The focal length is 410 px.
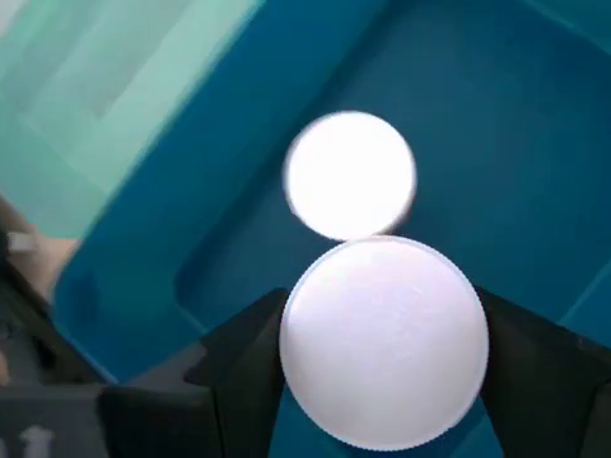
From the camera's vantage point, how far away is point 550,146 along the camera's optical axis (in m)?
0.195

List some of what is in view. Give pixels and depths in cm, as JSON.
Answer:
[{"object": "white-capped amber medicine bottle", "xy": [385, 342], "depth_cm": 9.2}]

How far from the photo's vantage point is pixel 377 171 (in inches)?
5.78

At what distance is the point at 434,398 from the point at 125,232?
144mm

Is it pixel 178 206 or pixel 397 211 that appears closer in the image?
pixel 397 211

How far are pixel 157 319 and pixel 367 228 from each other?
124mm

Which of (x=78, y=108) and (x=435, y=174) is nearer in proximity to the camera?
(x=435, y=174)

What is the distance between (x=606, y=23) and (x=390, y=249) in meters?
0.185

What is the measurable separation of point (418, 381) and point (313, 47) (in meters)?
0.162

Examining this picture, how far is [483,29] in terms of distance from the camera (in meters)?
0.206

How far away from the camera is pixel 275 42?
0.578ft

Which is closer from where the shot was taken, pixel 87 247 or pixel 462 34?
pixel 87 247

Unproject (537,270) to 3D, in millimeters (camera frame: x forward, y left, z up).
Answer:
(192, -113, -20)

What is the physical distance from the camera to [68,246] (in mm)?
241

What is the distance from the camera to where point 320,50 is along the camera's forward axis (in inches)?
7.95

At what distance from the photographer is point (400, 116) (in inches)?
8.34

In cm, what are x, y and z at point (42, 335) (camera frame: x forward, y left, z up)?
(21.6, 13.3, -5.4)

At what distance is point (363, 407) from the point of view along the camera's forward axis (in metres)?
0.091
